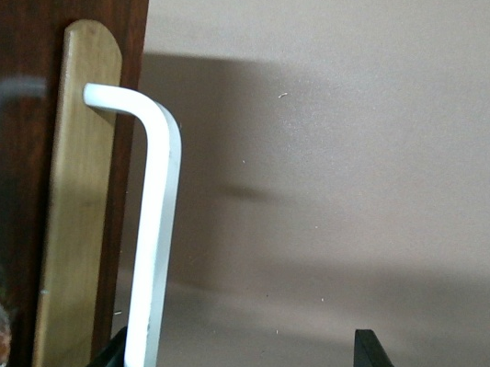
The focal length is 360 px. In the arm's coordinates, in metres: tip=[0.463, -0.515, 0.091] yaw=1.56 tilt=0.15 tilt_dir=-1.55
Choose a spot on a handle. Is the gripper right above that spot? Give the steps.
Handle: pixel (155, 256)
Going straight down, the gripper lands at: (280, 274)
Error right in the picture ≈ -0.018 m
Error up in the picture ≈ 0.051 m
Picture right, in the arm's axes = (cos(yaw), sin(yaw)) = (cos(1.56), sin(1.56)) = (0.011, 1.000)
Picture up, in the arm's axes = (-sin(yaw), cos(yaw)) = (-1.000, 0.011)
Move = error right * picture right + error up * picture up = -0.018 * (0.011, 1.000) + 0.051 * (-1.000, 0.011) = (-0.051, -0.017) m
New position = tip + move = (0.463, -0.515) + (-0.051, -0.017) = (0.412, -0.532) m
Length of the move = sqrt((-0.051)^2 + (-0.017)^2) = 0.054 m
Lined up (within 0.02 m)? 0.054 >= 0.02, so no
